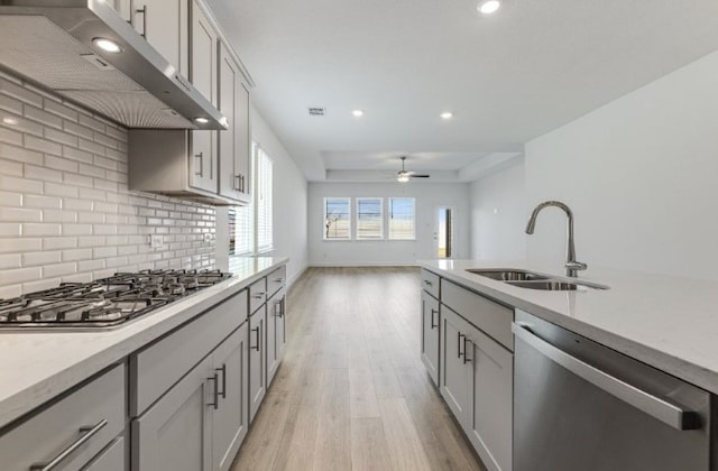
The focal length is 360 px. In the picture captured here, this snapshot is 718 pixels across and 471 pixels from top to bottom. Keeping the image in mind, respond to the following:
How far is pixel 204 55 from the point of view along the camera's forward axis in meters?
2.02

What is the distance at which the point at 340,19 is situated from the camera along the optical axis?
2648mm

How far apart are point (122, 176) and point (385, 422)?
1.97 meters

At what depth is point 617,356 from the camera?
2.65 feet

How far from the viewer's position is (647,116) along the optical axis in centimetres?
407

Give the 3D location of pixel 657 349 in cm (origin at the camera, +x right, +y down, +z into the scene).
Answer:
(57, 22, 69)

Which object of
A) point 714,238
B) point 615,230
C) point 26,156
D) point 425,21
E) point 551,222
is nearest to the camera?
point 26,156

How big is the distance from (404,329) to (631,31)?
341cm

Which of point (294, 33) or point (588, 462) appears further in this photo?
point (294, 33)

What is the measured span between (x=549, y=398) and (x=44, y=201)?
185 cm

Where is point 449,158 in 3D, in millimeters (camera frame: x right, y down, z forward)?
(2272, -1933, 9109)

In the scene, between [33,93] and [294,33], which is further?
[294,33]

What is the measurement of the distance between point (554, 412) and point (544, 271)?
42.7 inches

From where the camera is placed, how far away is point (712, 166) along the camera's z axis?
11.3 feet

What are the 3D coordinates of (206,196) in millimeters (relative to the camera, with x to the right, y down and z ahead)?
(-954, -243, 2271)

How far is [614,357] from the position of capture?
820mm

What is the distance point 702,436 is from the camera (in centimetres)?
62

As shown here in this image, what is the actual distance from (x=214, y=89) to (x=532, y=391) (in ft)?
7.36

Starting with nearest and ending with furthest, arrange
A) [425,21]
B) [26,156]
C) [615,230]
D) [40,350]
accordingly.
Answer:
[40,350], [26,156], [425,21], [615,230]

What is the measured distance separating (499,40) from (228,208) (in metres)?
2.78

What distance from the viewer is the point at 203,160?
80.0 inches

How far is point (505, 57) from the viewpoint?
3262 millimetres

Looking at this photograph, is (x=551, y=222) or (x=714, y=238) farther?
(x=551, y=222)
